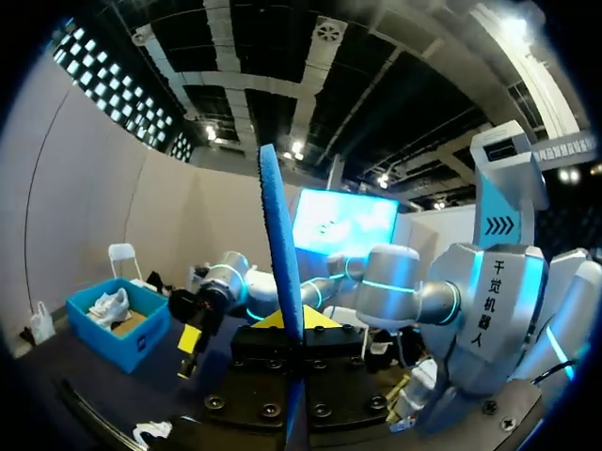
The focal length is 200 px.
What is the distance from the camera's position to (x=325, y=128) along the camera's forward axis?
5.659 meters

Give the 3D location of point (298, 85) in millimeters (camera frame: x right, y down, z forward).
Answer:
(-16, -3536, 3911)

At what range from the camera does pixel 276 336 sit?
0.266 ft

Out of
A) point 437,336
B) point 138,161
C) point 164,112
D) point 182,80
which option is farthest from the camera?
point 164,112

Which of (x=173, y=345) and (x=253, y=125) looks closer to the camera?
(x=173, y=345)

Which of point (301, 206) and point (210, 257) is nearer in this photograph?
point (301, 206)

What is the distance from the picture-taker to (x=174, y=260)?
2396mm

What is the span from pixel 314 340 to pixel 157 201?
276.6 centimetres

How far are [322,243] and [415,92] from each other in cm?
428.9

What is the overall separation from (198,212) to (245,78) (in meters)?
3.791

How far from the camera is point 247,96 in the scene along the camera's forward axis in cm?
464.8

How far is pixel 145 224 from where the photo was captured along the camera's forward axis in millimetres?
1986

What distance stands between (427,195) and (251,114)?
7.575m

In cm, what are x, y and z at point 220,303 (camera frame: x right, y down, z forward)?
(-16.5, 15.5, 37.3)

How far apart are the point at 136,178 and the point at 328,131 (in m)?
5.545

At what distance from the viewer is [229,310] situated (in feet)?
1.350

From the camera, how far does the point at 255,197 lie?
95.67 inches

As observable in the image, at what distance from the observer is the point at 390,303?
345mm

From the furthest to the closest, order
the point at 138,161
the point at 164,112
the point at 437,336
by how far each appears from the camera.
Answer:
1. the point at 164,112
2. the point at 138,161
3. the point at 437,336

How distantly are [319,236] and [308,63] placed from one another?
12.759 ft

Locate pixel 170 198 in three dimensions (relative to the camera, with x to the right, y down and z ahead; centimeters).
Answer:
(-172.1, -42.0, 224.4)

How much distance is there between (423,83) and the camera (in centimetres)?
279.6

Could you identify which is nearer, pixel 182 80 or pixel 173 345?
pixel 173 345
